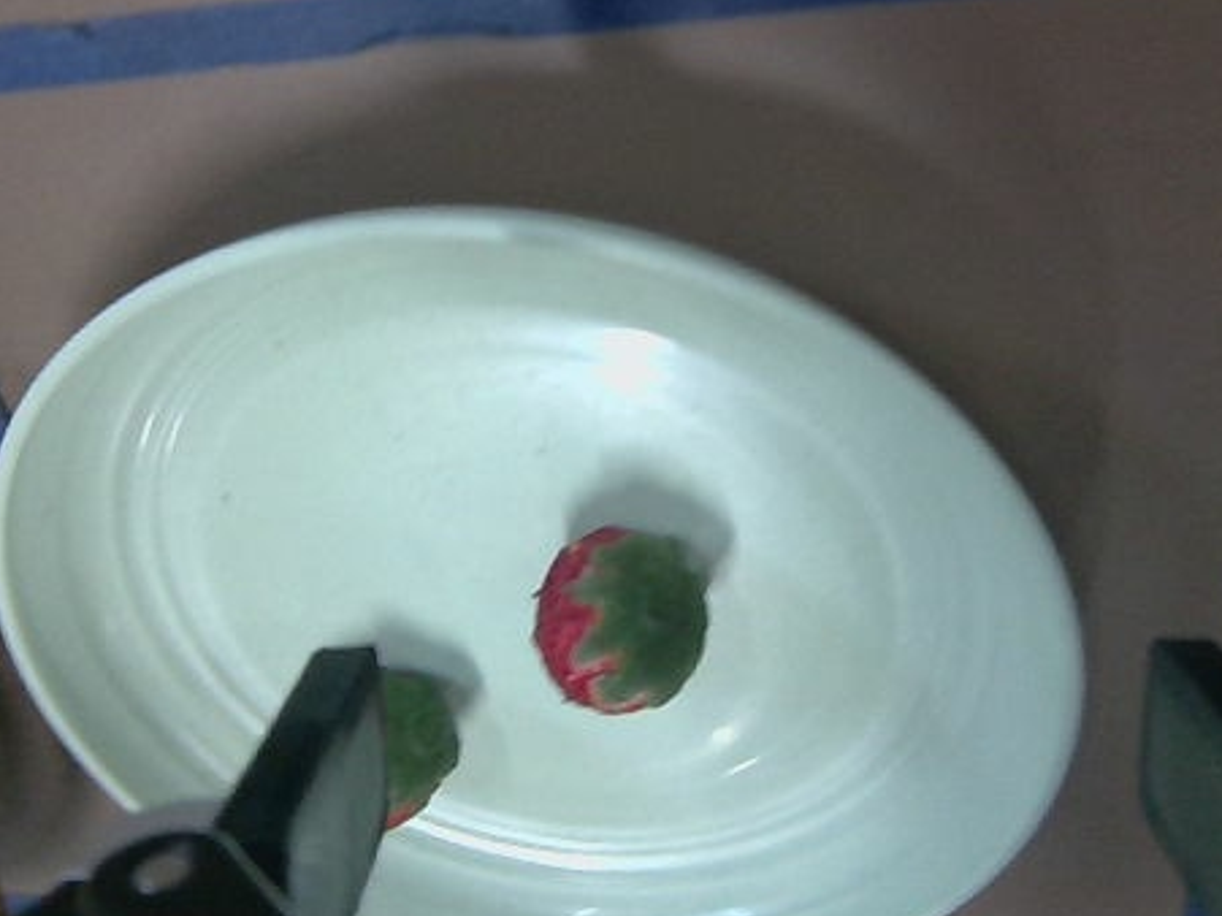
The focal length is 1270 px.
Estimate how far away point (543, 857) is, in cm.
28.9
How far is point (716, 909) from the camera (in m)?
0.282
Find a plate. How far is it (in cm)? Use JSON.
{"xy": [342, 432], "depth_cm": 22.5}
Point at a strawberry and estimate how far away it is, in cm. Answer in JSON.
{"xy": [621, 624], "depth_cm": 21.2}
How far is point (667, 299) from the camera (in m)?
0.190
